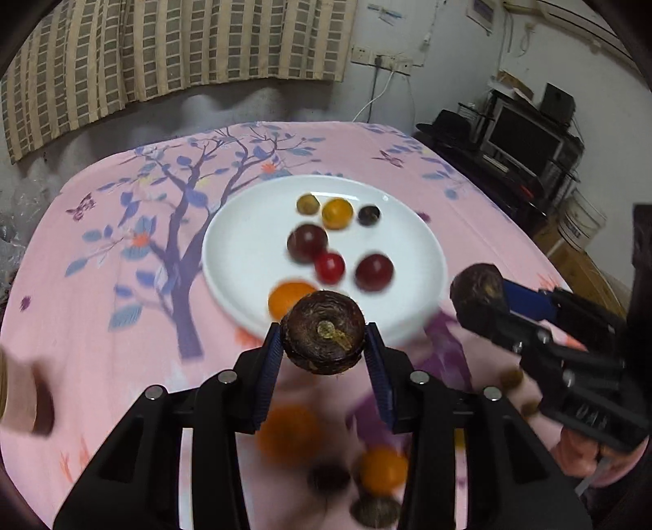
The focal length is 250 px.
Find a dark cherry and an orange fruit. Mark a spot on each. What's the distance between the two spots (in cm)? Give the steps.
Dark cherry: pixel (309, 240), depth ≈ 23.9 cm
Orange fruit: pixel (288, 293), depth ≈ 19.1 cm
Offset across the image ≈ 4.8 cm
Depth offset = 23.9 − 19.1 = 4.8 cm
Straight-line distance = √(offset across the image² + depth offset²) = √(4.8² + 4.8²) = 6.8 cm
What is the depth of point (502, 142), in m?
1.029
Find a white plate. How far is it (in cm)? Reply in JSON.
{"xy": [245, 258], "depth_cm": 25.4}
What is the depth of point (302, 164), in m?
0.408
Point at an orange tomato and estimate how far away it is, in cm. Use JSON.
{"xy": [290, 437], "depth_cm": 13.2}
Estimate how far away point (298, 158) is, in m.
0.420
